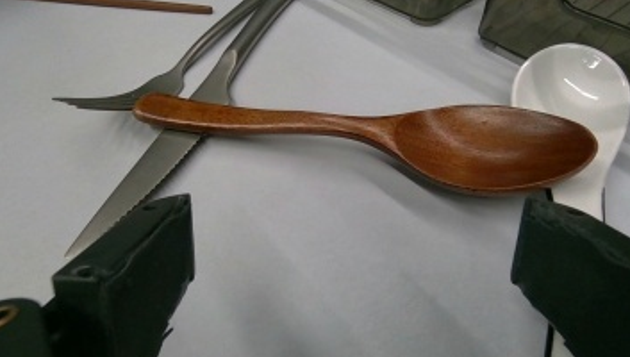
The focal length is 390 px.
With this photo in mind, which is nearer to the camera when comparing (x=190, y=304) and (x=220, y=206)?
(x=190, y=304)

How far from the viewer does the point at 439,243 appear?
134 mm

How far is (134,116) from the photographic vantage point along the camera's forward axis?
193 millimetres

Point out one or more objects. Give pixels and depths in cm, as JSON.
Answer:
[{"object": "wooden spoon", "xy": [382, 131], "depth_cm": 14.8}, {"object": "knife", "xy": [157, 168], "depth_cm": 16.0}, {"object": "metal fork", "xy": [168, 77], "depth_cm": 20.9}, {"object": "white spoon", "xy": [571, 86], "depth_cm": 15.9}]

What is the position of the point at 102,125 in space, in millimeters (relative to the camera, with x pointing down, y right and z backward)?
(-26, -105, -191)

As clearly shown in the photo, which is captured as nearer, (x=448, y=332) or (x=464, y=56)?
(x=448, y=332)

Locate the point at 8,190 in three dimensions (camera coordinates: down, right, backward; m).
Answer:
(0.005, -0.135, -0.169)

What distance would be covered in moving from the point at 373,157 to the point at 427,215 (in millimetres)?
34

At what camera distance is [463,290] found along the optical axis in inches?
4.85

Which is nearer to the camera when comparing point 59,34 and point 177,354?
point 177,354

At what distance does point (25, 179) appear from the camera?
0.565 ft

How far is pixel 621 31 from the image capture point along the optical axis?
14.9 centimetres

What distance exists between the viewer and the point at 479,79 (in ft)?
0.616

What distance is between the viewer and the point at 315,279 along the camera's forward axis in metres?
0.130

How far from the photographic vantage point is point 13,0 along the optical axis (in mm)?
293

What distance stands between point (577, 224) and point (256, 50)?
0.187m

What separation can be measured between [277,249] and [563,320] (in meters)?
0.089

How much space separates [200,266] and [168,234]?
66mm
